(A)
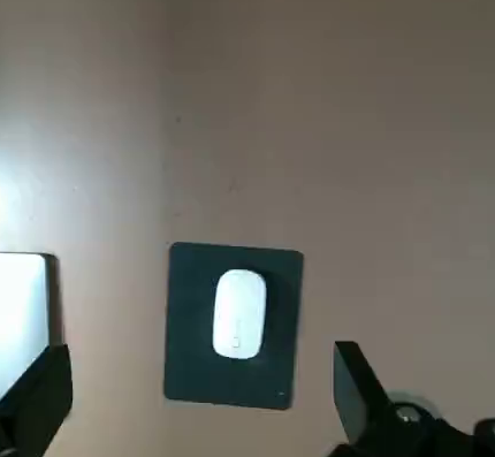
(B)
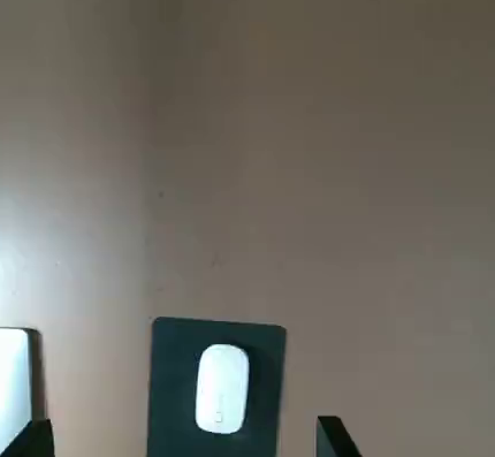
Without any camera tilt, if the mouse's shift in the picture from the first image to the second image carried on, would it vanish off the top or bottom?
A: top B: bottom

B

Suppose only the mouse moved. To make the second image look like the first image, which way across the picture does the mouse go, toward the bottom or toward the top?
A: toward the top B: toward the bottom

A

